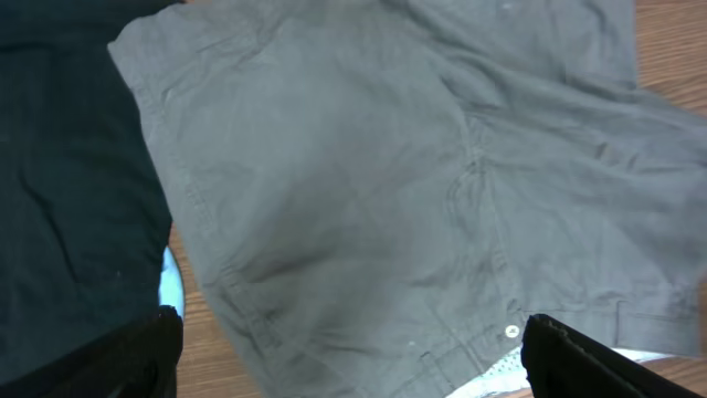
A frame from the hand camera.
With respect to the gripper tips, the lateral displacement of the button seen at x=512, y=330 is 0.171 metres right.
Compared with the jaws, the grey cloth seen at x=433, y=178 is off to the right.
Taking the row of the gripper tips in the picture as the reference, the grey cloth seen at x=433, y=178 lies above it.
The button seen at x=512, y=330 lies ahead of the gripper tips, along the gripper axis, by 0.217 metres.
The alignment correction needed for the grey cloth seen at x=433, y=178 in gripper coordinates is 0.085 metres right and 0.078 metres down.
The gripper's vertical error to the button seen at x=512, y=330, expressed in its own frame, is 0.226 metres down.
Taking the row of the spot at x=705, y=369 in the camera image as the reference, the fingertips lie above it.
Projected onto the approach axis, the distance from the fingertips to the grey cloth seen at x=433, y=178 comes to 0.290 metres.
